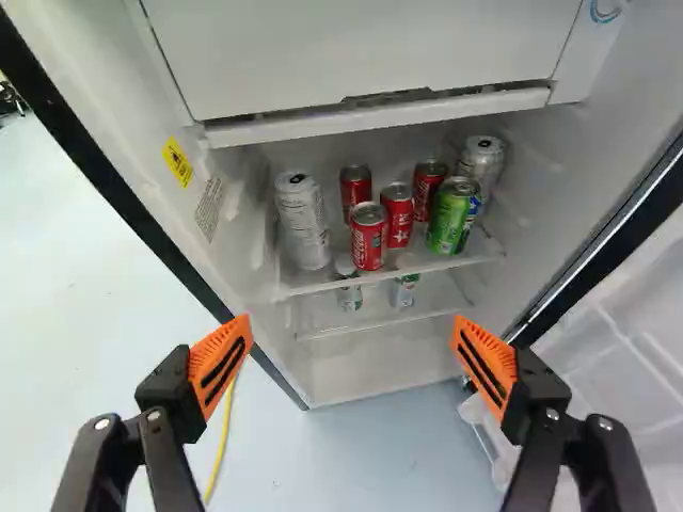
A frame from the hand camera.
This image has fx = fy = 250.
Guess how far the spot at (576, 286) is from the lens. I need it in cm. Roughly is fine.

33 cm

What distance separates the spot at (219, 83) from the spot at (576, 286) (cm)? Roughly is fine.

45 cm

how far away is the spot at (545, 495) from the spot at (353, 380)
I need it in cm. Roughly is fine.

64 cm

